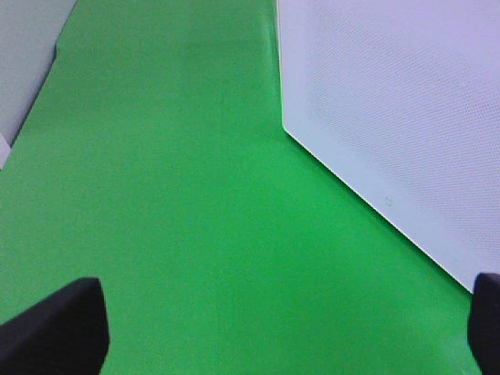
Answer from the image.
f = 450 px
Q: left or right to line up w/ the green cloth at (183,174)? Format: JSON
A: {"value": "left"}
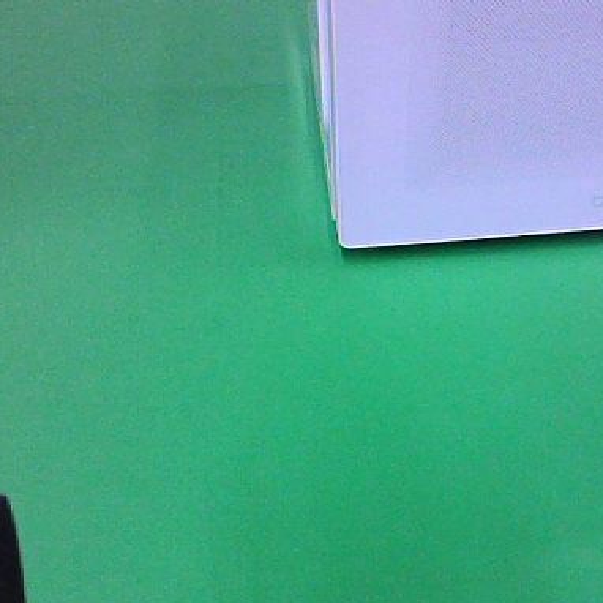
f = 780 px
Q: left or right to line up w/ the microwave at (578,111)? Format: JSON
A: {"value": "right"}
